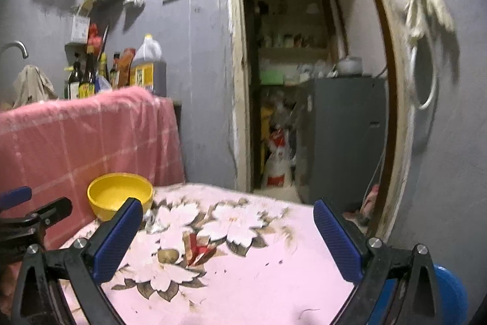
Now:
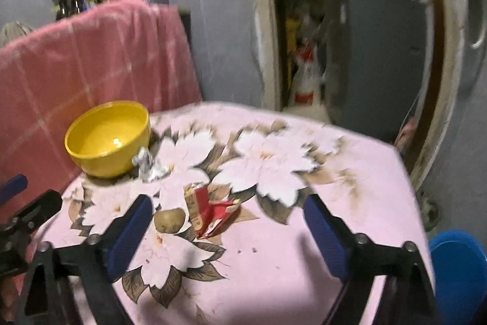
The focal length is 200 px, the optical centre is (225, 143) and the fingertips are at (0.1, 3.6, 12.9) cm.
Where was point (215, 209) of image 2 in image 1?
[199, 249]
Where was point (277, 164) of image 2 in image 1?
[240, 224]
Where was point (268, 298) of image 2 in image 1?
[234, 296]
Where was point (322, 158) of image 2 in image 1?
[270, 219]
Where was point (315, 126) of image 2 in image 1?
[269, 201]
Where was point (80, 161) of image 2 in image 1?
[97, 209]
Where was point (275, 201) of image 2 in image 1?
[238, 244]
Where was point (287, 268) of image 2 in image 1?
[245, 279]
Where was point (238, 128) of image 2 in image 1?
[215, 202]
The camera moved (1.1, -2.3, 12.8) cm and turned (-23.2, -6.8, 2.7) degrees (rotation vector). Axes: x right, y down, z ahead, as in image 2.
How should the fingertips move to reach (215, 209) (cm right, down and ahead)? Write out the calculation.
Match in image 1: (199, 249)
Lens distortion: too large to triangulate
Depth by eye ≈ 17.9 cm
Right of the camera ≈ -1.0 cm
Down from the camera ≈ 6.2 cm
Offset = (right, down, depth) − fingertips = (-1.0, 6.2, 17.9) − (0.1, 3.6, 12.9) = (-1.1, 2.6, 5.0) cm
Between the fingers? no
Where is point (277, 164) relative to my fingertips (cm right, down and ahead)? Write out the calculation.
Match in image 1: (240, 224)
Lens distortion: too large to triangulate
Depth by eye ≈ 20.6 cm
Right of the camera ≈ 5.5 cm
Down from the camera ≈ 2.3 cm
Offset = (right, down, depth) − fingertips = (5.5, 2.3, 20.6) − (0.1, 3.6, 12.9) = (5.4, -1.3, 7.7) cm
Between the fingers? no
